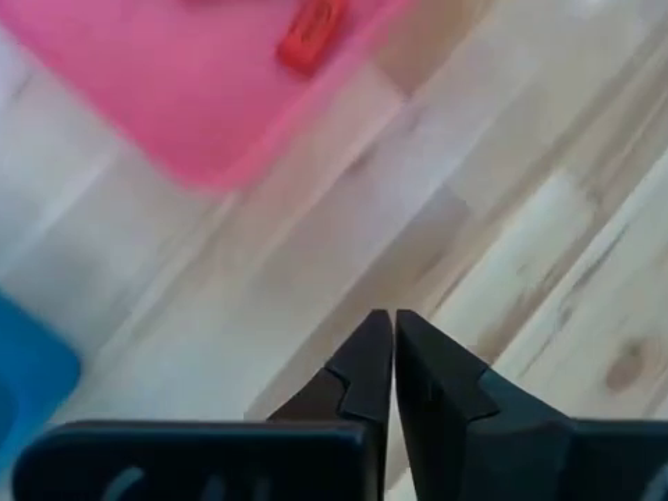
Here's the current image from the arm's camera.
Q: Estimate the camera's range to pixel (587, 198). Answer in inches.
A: 9.9in
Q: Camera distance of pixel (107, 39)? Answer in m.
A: 0.235m
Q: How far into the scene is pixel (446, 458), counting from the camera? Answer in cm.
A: 6.6cm
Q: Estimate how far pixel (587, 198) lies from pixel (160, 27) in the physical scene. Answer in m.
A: 0.252m
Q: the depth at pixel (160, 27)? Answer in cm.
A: 23.7cm
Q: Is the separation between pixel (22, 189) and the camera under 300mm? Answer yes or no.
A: Yes
